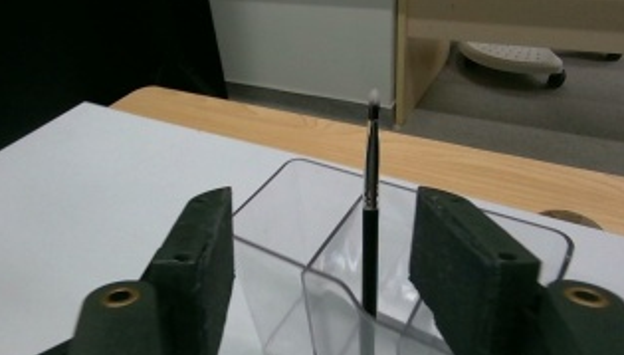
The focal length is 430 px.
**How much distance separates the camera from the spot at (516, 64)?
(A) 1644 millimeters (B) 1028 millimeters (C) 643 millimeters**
(A) 1644 millimeters

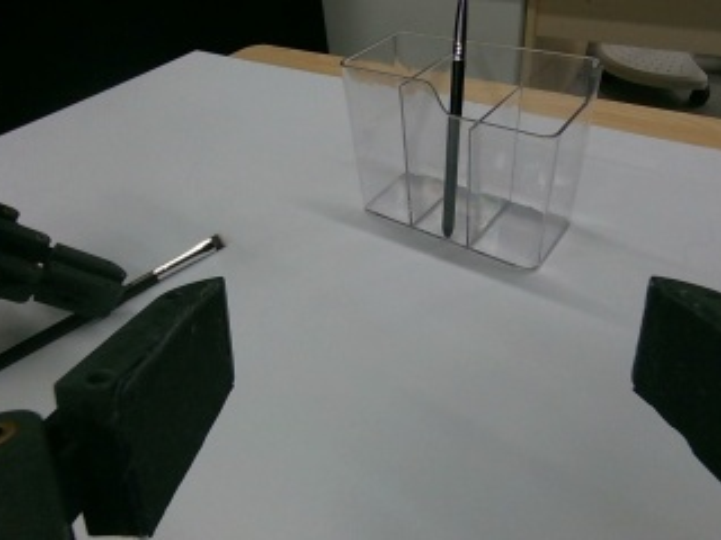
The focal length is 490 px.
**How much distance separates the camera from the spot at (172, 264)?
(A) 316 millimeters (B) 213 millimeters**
(A) 316 millimeters

